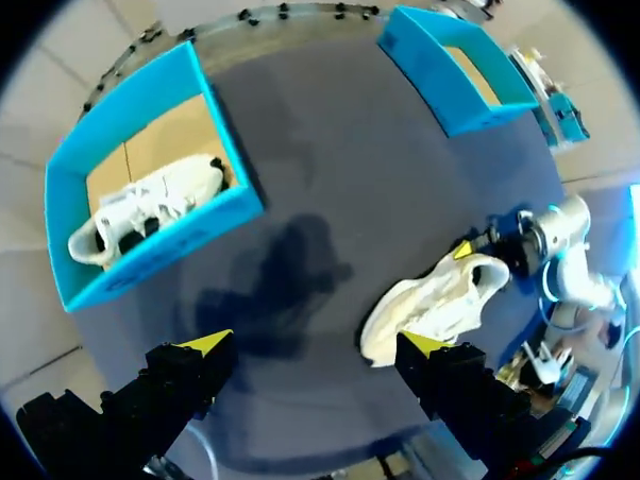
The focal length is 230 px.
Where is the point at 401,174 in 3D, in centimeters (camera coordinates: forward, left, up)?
(37.6, -14.6, 11.9)

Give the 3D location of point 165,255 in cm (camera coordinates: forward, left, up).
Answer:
(25.6, 21.2, -1.9)

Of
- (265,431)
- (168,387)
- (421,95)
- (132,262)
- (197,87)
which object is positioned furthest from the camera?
(421,95)

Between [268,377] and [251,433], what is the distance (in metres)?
0.174

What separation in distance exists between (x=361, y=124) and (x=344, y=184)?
12.5cm

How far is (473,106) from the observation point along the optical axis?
0.284m

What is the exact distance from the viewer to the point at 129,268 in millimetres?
204

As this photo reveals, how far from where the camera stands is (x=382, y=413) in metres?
0.362

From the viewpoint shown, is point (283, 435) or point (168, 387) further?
point (283, 435)

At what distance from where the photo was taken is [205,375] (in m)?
0.069

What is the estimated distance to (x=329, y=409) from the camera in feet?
1.142

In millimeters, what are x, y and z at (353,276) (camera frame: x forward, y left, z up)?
(359, -54, -59)

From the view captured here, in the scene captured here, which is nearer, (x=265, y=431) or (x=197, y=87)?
(x=197, y=87)

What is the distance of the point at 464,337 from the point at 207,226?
53.1 centimetres

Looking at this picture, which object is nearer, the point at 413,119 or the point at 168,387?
the point at 168,387

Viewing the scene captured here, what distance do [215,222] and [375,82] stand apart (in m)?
0.415

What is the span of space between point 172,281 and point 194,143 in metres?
0.243

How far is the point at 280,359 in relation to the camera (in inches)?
13.39

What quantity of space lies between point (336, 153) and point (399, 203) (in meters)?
0.138

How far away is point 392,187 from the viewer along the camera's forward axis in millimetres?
373

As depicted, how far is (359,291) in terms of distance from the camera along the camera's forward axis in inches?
14.17

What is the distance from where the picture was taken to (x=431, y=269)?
0.379 meters

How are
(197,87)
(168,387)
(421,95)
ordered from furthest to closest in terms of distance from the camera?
1. (421,95)
2. (197,87)
3. (168,387)
